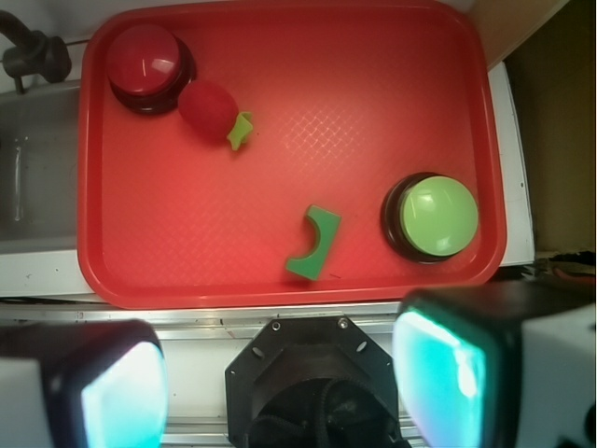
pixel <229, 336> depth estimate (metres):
0.30
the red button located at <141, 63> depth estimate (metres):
0.28
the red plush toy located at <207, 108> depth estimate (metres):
0.27
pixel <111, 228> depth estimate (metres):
0.30
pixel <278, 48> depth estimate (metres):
0.32
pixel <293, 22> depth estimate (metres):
0.32
